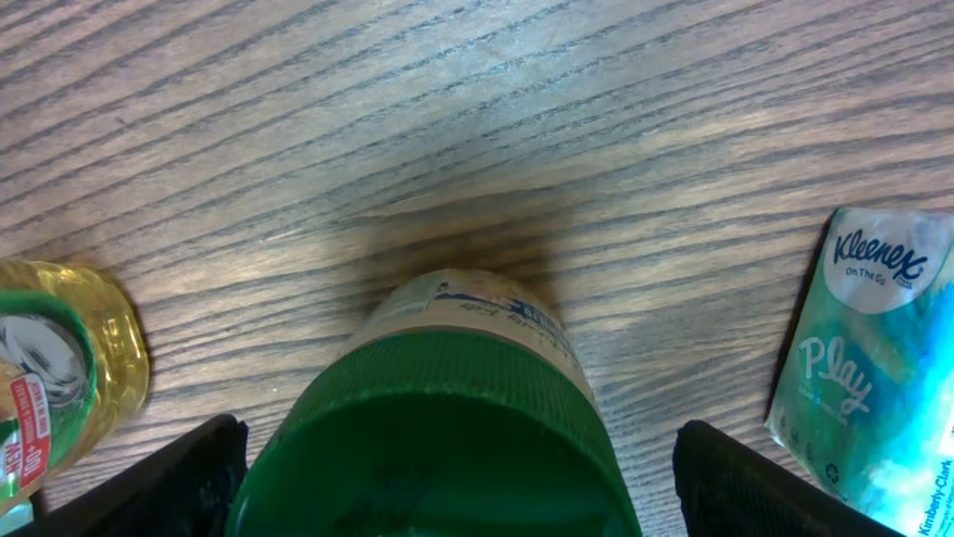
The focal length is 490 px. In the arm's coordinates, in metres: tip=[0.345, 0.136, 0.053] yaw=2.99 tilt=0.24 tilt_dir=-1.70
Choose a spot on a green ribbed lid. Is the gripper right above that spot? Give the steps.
Green ribbed lid: pixel (446, 433)
Spot straight below the gripper: (471, 444)
Offset right in the image ≈ -0.003 m
Offset up in the image ≈ 0.016 m
Image right, in the arm's axes = (cos(yaw), sin(yaw)) = (cos(2.99), sin(2.99)) = (-0.989, 0.151)
Image up, in the arm's axes = (-sin(yaw), cos(yaw)) = (-0.151, -0.989)
Move = offset right × image right + offset up × image up = -0.003 × (-0.989, 0.151) + 0.016 × (-0.151, -0.989) = (0.001, -0.016) m
Target = tip + move = (0.345, 0.136) + (0.001, -0.016) = (0.346, 0.120) m
Length of the move = √(0.001² + (-0.016)²) = 0.016 m
Lined up (within 0.02 m)? 0.016 < 0.02, so yes
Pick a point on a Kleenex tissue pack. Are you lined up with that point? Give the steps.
Kleenex tissue pack: pixel (856, 366)
Spot straight below the gripper: (471, 444)
Offset right in the image ≈ 0.096 m
Offset up in the image ≈ 0.005 m
Image right, in the arm's axes = (cos(yaw), sin(yaw)) = (cos(2.99), sin(2.99)) = (-0.989, 0.151)
Image up, in the arm's axes = (-sin(yaw), cos(yaw)) = (-0.151, -0.989)
Move = offset right × image right + offset up × image up = 0.096 × (-0.989, 0.151) + 0.005 × (-0.151, -0.989) = (-0.096, 0.010) m
Target = tip + move = (0.345, 0.136) + (-0.096, 0.010) = (0.249, 0.146) m
Length of the move = √((-0.096)² + 0.010²) = 0.097 m
Lined up (within 0.02 m)? 0.097 ≥ 0.02, so no
